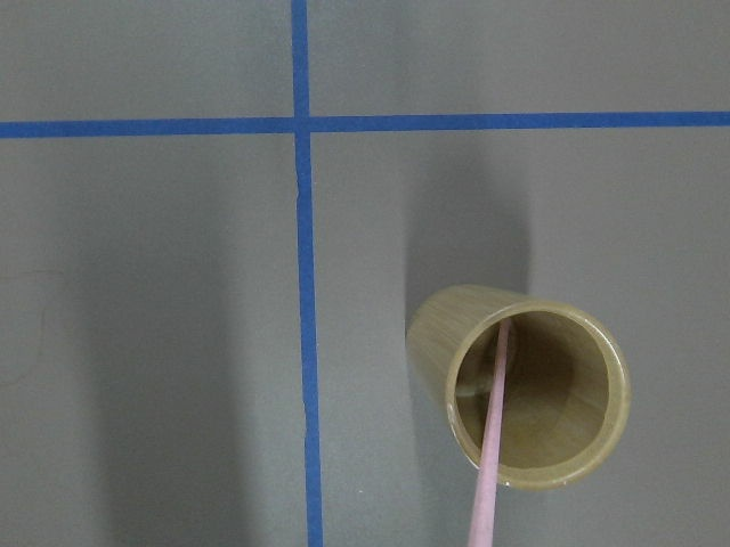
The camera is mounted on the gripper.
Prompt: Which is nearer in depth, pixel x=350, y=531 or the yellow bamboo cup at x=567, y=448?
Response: yellow bamboo cup at x=567, y=448

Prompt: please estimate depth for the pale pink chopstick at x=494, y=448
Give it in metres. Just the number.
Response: 0.225

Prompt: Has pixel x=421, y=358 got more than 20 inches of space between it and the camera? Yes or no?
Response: No

